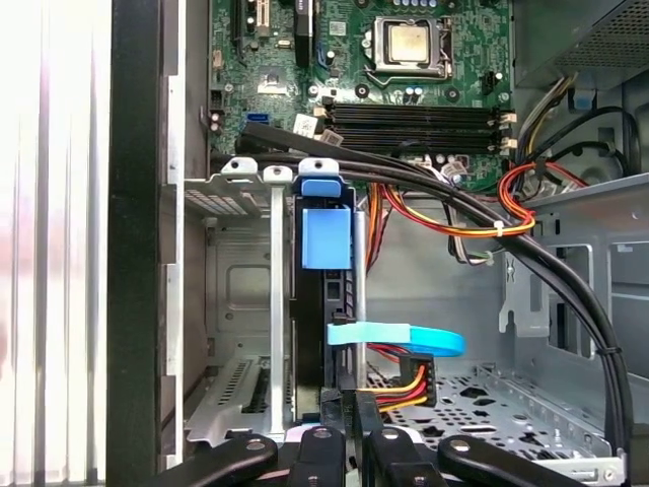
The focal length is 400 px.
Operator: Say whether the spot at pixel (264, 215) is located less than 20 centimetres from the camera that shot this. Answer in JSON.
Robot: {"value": false}
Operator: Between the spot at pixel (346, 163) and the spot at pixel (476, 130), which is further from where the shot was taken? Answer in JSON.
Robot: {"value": "spot at pixel (476, 130)"}
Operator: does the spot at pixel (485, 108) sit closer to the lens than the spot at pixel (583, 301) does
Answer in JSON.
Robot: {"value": false}
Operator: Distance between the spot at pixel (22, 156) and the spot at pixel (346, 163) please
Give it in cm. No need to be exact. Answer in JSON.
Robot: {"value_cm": 26}
